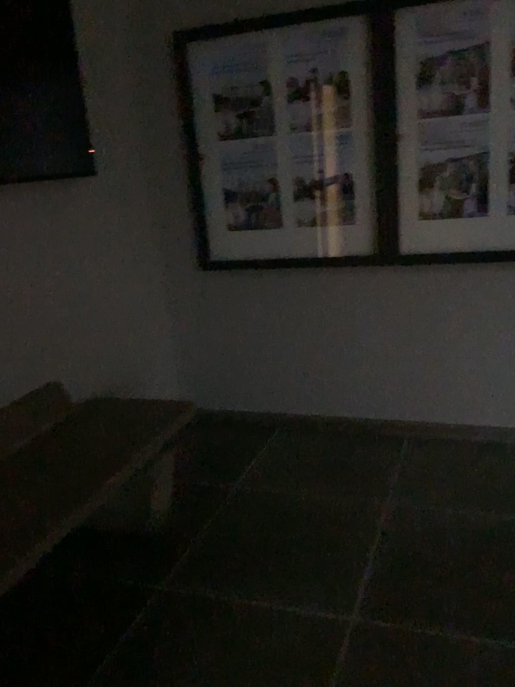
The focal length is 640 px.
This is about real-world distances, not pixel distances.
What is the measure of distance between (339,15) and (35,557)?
2436 millimetres

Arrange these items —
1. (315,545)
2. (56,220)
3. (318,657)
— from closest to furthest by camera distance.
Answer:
(318,657) → (315,545) → (56,220)

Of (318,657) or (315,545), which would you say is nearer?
(318,657)

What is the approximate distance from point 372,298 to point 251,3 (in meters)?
1.48

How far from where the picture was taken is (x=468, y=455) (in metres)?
2.97

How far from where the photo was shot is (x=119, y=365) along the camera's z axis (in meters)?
3.18

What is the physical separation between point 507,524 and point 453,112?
1.71 m

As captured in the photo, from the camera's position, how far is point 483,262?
2865 millimetres

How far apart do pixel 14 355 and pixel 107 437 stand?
1.53 ft

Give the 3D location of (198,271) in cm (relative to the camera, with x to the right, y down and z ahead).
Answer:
(-32, -38, 340)

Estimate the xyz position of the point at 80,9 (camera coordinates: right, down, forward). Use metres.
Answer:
(-0.81, -1.53, 2.93)

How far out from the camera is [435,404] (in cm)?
314

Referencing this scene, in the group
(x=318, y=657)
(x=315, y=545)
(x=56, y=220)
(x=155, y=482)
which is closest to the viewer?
(x=318, y=657)

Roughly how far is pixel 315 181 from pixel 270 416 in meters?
1.28

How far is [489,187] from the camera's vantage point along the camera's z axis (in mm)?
2739

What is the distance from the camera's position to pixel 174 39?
10.1 ft

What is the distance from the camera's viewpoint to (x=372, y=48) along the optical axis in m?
2.75

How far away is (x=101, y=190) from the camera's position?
304cm

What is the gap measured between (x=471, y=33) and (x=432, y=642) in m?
2.29

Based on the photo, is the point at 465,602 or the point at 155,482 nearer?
the point at 465,602

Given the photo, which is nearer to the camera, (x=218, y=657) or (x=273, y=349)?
(x=218, y=657)

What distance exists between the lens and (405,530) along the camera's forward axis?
7.96 feet

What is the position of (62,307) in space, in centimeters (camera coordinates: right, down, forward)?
(-83, -15, 271)
